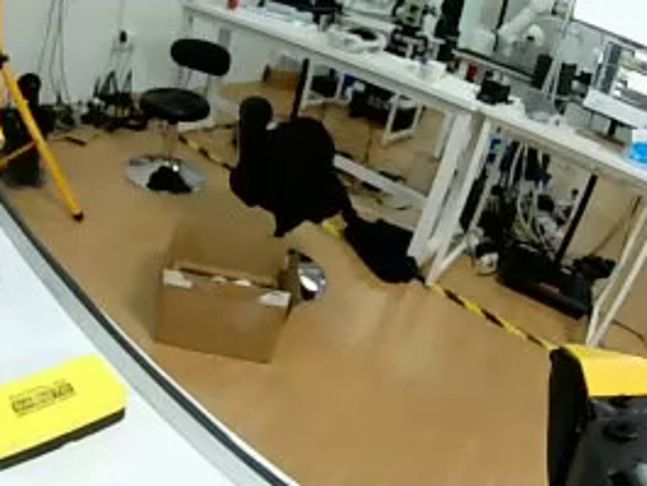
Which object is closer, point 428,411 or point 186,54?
point 428,411

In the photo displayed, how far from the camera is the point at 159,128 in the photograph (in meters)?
2.73

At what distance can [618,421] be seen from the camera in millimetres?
71

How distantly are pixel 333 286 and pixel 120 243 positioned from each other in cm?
79.0

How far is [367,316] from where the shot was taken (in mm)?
1798

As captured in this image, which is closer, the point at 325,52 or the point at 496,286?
the point at 325,52

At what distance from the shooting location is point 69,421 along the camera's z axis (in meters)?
0.29

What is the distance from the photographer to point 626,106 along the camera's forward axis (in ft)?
5.68

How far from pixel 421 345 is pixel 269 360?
548mm

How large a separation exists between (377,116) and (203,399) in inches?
113.47

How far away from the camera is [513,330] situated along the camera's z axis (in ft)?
6.27

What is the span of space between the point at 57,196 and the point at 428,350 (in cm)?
153.0

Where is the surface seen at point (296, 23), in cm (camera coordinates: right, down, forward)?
(-11.7, -104.4, 229.9)

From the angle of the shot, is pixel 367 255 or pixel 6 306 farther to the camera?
pixel 367 255

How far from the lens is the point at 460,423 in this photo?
1445 millimetres

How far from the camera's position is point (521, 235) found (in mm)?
2611

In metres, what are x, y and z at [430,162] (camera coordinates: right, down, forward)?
(0.718, -0.515, 3.348)

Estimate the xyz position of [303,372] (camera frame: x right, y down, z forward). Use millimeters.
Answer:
(-50, 385, 1492)

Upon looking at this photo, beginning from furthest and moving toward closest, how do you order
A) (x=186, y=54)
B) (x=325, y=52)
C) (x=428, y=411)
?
(x=186, y=54) > (x=325, y=52) > (x=428, y=411)

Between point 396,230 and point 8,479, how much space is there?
78.57 inches

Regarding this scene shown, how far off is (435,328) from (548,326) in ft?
1.77

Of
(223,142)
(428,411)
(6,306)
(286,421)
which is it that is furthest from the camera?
(223,142)

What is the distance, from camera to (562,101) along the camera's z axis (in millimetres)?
2192
